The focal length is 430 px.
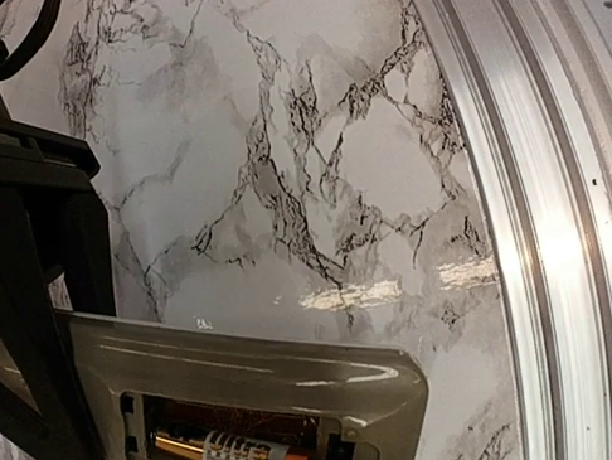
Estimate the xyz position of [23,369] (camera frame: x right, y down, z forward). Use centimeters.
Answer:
(-7.0, 3.4, 8.5)

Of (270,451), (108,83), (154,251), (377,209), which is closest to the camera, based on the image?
(270,451)

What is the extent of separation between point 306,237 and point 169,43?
0.144 metres

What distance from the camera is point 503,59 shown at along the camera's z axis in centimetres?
17.5

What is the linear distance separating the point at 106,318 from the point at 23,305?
0.086 feet

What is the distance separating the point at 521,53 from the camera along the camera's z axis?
0.566ft

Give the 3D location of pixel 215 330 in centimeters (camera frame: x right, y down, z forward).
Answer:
(-4.2, 4.7, 19.2)

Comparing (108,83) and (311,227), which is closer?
(311,227)

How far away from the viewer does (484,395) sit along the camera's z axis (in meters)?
0.158

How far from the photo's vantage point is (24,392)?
0.096 metres

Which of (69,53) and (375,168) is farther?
(69,53)

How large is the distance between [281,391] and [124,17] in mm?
258

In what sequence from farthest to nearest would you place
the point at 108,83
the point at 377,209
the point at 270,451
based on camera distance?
the point at 108,83
the point at 377,209
the point at 270,451

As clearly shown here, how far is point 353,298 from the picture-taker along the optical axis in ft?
0.585

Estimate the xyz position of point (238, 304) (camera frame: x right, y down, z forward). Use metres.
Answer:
(-0.031, 0.034, 0.191)

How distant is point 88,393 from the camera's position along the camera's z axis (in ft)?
0.315

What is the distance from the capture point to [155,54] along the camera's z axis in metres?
0.227

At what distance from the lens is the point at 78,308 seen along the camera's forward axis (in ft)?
0.391

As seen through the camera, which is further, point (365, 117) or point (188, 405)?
point (365, 117)

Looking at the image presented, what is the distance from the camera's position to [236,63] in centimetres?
21.1

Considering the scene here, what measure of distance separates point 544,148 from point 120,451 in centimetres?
19.5

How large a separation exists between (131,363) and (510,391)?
146mm

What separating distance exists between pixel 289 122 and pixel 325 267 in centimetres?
7.0
